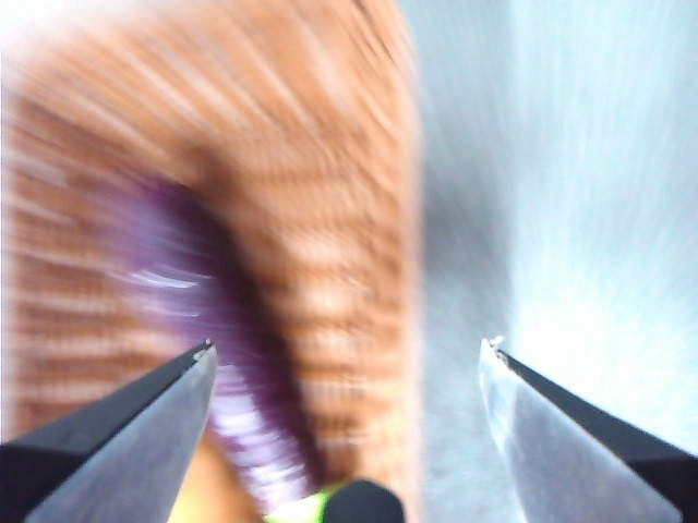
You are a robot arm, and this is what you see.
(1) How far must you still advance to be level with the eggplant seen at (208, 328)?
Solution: 47 mm
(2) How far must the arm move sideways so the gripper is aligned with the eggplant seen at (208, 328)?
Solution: Left by 55 mm
